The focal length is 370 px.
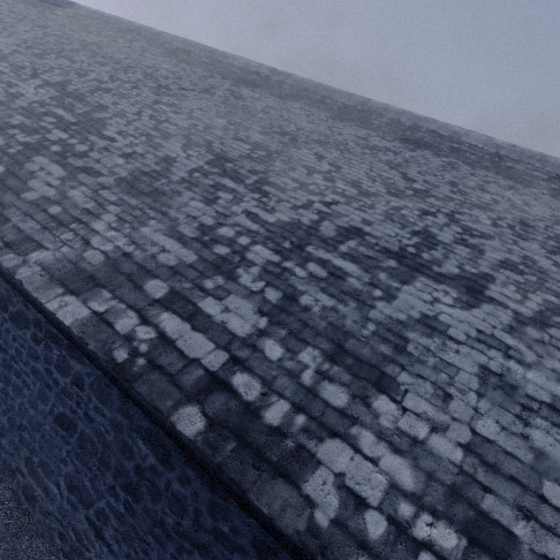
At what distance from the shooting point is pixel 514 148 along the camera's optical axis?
8.29 m

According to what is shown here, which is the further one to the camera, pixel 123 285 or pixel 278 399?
pixel 123 285

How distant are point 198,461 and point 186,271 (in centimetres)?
257

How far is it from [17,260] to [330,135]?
22.4 ft

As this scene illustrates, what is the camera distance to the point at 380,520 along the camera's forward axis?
3064mm

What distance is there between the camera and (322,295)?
193 inches

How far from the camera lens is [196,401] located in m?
3.81

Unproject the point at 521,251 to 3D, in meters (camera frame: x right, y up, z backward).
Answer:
(3.89, 0.45, -5.81)

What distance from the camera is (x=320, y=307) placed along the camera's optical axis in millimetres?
4760

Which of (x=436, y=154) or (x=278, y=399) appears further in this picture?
(x=436, y=154)

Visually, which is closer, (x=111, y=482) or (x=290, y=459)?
(x=290, y=459)

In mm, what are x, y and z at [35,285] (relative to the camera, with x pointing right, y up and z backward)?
(-3156, -77, -4899)

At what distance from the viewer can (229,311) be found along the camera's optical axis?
4.67m

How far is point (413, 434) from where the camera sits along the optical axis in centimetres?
359

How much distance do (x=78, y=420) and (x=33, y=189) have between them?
4.15 metres

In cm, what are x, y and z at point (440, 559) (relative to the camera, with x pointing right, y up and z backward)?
(132, -229, -287)

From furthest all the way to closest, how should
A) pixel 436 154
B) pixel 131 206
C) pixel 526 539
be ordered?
pixel 436 154 > pixel 131 206 > pixel 526 539

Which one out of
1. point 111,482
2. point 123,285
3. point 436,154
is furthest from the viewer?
point 436,154

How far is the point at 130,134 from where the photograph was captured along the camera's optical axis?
824 centimetres

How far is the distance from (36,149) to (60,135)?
692mm

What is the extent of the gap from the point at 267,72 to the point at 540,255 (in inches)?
366

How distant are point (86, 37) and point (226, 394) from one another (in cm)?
1455

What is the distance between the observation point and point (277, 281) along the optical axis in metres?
5.08
